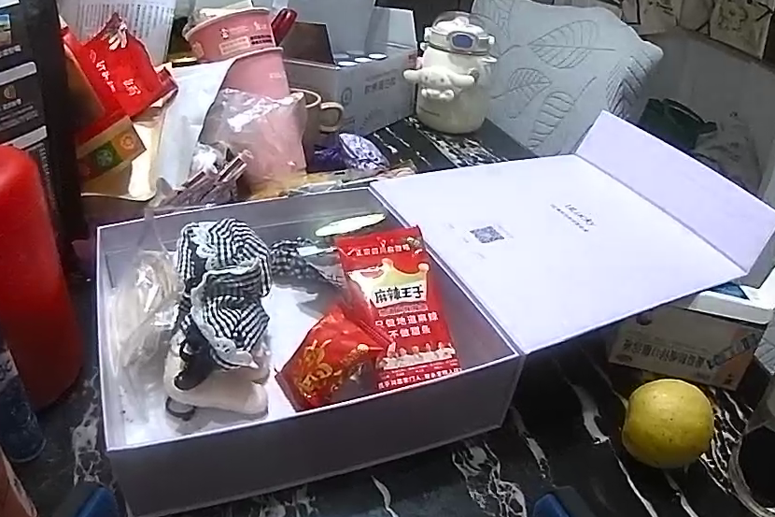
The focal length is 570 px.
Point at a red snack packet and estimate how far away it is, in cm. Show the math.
Location: (392, 285)
Edge pixels: (355, 317), (440, 294)
Size in the image = √((440 − 355)² + (317 − 294)²) = 88 px
Actual size ≈ 5.6 cm
Distance from the camera = focal length × actual size ÷ size in the image = 570 × 5.6 ÷ 88 = 36.3 cm
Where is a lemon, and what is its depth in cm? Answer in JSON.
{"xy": [672, 424], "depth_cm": 28.0}
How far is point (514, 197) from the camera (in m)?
0.432
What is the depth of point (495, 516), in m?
0.288
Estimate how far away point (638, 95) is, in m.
0.550
